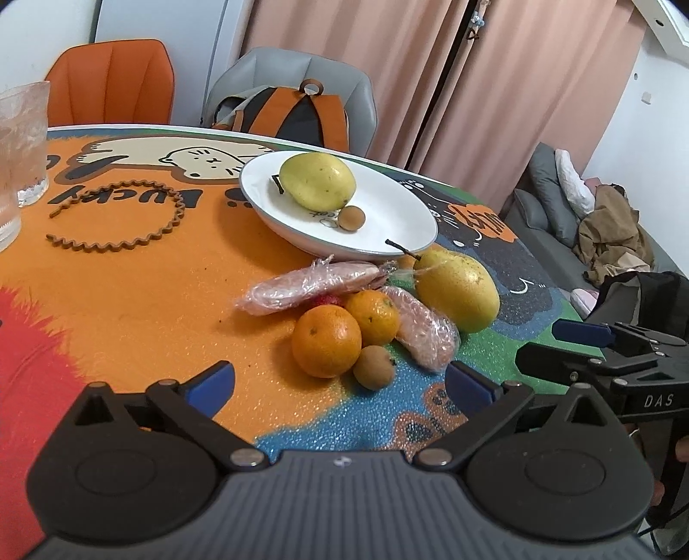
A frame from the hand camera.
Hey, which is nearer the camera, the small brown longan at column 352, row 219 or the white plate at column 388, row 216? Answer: the small brown longan
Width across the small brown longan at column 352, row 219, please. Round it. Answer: 3 cm
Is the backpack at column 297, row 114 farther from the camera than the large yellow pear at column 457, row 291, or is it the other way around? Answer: the backpack
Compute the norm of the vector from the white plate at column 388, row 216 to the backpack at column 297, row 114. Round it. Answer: 52 cm
